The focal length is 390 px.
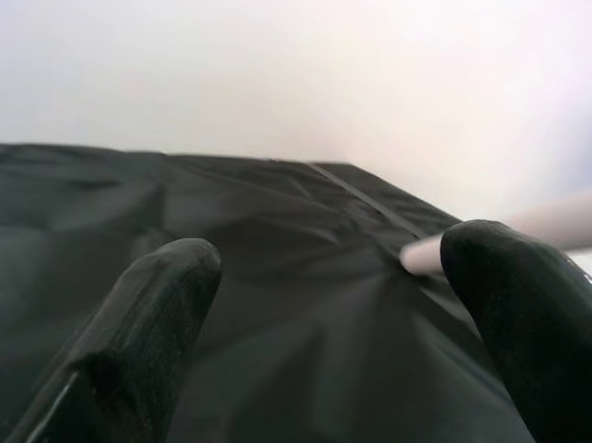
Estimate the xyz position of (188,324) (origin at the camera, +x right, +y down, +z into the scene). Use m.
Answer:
(-0.022, 0.021, 0.081)

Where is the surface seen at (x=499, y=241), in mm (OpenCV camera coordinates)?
(43, 4, 81)

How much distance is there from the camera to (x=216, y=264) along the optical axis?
10.1 centimetres

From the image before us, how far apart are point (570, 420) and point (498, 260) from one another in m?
0.029

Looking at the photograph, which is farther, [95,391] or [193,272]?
[193,272]

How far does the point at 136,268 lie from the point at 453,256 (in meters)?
0.073

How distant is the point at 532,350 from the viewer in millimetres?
69

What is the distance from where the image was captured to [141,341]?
62 mm

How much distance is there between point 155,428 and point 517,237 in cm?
7.9

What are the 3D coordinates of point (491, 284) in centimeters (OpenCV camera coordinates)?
(4.1, 1.3, 8.1)

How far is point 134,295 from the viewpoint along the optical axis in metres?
0.068

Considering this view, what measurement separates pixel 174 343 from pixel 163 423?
0.014 meters

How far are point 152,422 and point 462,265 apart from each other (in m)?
0.074

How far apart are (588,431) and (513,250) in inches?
1.23

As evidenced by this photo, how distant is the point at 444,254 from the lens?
0.332 ft

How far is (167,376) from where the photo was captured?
0.072m

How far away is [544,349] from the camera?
65mm

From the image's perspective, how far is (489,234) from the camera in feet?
0.277

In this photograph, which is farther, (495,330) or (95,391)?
(495,330)

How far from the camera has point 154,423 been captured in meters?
0.069
